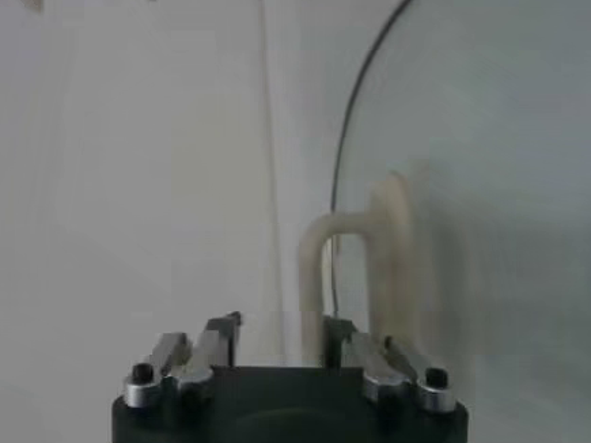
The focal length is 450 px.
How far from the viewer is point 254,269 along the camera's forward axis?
0.54 metres

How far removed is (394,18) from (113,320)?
43.0cm

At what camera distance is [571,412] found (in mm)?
161

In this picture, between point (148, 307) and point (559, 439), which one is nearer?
point (559, 439)

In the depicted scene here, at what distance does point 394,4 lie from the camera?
235 mm

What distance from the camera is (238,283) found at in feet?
1.75

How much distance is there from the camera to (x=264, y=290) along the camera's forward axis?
541 mm

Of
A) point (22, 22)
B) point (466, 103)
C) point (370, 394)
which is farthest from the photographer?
point (22, 22)

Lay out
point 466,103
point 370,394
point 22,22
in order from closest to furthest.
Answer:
point 370,394
point 466,103
point 22,22

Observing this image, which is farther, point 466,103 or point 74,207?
point 74,207

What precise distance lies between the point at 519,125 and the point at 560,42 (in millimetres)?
30

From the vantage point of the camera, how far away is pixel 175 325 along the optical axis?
0.52 metres

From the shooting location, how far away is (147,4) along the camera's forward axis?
49.2cm

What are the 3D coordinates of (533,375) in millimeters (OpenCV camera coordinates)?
(89, 58, 176)

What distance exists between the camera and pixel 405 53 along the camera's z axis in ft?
0.75

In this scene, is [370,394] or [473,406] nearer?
[370,394]

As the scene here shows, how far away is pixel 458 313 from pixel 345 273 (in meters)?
0.13

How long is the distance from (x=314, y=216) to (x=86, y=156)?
27.2 cm

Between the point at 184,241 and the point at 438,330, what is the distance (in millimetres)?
343

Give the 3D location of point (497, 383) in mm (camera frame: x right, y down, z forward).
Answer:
(85, 68, 195)

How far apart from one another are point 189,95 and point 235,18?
108 mm

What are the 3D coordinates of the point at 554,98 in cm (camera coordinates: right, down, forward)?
(8.5, -4.0, 15.3)

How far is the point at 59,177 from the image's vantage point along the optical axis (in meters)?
0.47
